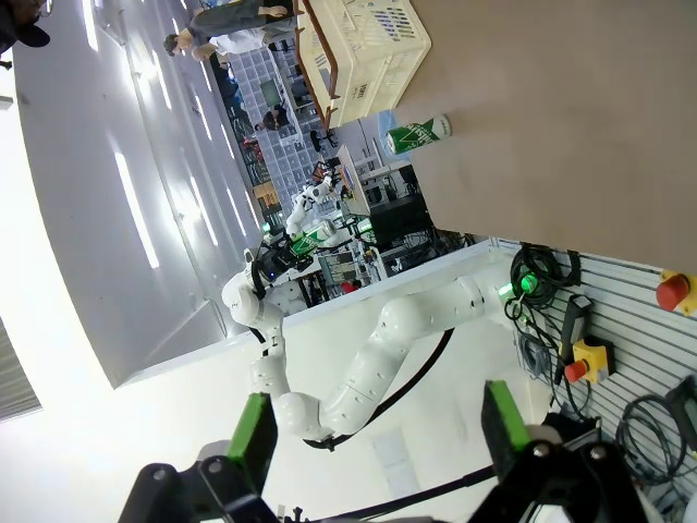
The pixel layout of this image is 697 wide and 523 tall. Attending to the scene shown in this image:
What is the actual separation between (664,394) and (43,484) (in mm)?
2534

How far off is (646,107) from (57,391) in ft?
7.970

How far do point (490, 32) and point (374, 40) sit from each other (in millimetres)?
223

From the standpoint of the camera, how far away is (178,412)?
1.328 m

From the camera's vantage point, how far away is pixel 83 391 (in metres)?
1.691

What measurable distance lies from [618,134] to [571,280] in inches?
16.48

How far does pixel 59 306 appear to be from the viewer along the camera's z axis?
66.11 inches

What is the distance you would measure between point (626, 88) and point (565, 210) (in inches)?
9.48

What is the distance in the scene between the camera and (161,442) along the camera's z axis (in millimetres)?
1349

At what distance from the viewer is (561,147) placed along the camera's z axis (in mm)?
458

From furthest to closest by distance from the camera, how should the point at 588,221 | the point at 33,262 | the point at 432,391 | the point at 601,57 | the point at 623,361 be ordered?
the point at 33,262, the point at 432,391, the point at 623,361, the point at 588,221, the point at 601,57

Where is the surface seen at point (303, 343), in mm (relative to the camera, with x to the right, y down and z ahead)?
(-109, 227, 1260)

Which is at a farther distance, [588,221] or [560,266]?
[560,266]

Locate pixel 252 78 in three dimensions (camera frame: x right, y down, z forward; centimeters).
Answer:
(-116.2, -266.0, 489.8)

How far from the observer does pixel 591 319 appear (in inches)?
26.75

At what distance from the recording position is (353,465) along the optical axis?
128.8cm

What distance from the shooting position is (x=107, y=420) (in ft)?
4.602

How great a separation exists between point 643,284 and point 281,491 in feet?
4.323

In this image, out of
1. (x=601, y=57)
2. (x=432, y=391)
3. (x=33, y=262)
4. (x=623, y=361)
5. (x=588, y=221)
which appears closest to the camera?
(x=601, y=57)

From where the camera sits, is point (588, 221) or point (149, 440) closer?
point (588, 221)

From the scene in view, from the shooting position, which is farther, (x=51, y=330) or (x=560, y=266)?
(x=51, y=330)

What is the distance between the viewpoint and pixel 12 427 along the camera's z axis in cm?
146.1

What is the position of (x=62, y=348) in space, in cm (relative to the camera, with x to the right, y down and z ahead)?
(-142.2, 38.8, 168.2)
